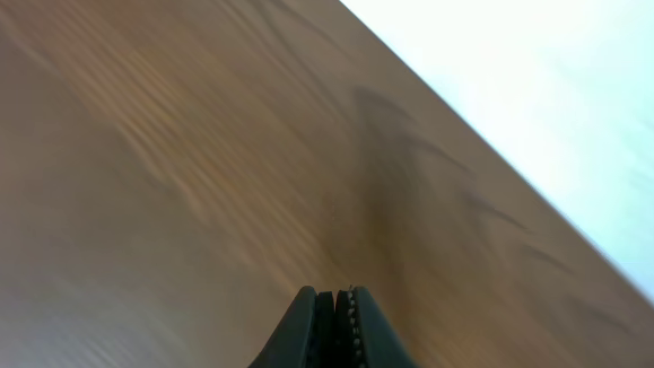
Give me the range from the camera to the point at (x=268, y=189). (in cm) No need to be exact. 40 cm.
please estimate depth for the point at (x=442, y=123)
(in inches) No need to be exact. 20 in.
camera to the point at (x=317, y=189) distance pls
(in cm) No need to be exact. 41 cm.
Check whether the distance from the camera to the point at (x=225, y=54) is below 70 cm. Yep.
